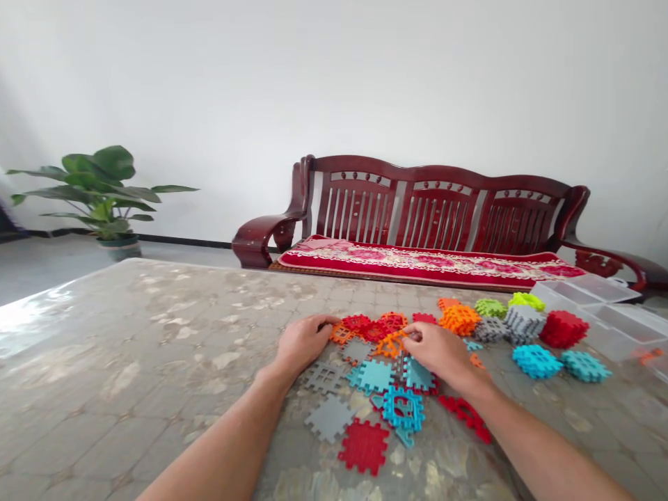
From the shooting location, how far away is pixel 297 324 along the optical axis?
39.5cm

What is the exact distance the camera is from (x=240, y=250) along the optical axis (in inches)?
37.03

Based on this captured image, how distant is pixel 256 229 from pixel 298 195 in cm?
50.7

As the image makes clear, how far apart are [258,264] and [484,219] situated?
1.278 meters

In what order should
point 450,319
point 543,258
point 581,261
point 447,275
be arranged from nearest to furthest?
point 450,319 → point 447,275 → point 581,261 → point 543,258

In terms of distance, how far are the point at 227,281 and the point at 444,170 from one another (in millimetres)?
1267

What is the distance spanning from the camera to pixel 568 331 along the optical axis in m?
0.340

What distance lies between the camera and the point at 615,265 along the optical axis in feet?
2.682

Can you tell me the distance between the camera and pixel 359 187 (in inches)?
50.89

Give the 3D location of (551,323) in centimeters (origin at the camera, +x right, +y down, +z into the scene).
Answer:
(44.1, 20.2, 37.1)

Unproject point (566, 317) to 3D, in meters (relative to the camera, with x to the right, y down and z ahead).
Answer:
(0.457, 0.178, 0.353)

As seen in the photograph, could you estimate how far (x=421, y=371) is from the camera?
325 mm

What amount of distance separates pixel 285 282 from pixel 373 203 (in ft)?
3.002

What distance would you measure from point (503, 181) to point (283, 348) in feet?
4.971

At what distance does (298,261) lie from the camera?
0.987 meters

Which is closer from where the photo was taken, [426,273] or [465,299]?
[465,299]

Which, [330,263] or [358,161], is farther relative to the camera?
[358,161]

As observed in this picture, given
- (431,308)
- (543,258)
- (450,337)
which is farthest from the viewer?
(543,258)

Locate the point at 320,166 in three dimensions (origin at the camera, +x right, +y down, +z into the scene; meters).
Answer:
(-0.073, -0.639, 1.282)

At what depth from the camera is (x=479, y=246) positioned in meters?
1.244

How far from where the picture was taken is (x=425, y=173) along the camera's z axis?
118.0 centimetres

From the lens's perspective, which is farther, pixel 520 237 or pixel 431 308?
pixel 520 237

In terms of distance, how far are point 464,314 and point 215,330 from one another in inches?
18.86
